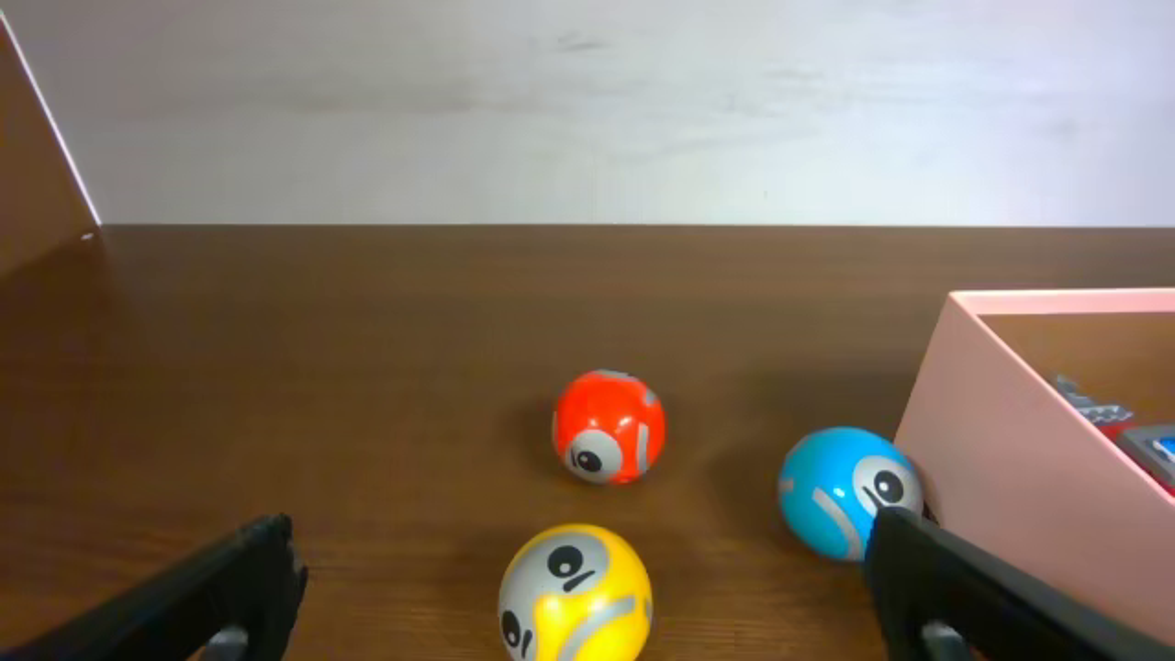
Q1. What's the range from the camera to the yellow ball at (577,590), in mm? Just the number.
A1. 203

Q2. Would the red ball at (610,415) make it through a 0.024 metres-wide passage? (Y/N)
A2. N

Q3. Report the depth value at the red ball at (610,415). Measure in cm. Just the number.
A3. 29

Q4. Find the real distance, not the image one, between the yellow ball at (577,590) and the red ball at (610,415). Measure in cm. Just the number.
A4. 10

